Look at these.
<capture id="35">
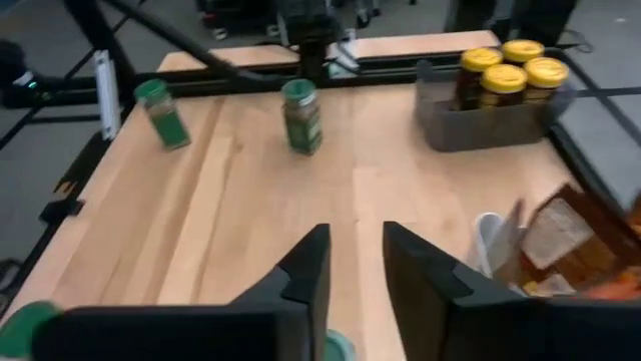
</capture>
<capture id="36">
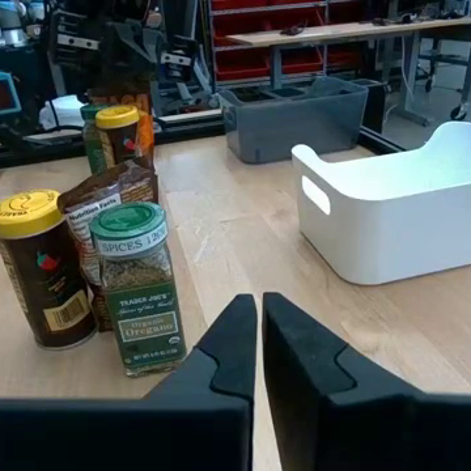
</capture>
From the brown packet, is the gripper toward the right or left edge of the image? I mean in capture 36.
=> right
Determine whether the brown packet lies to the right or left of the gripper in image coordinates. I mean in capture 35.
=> right
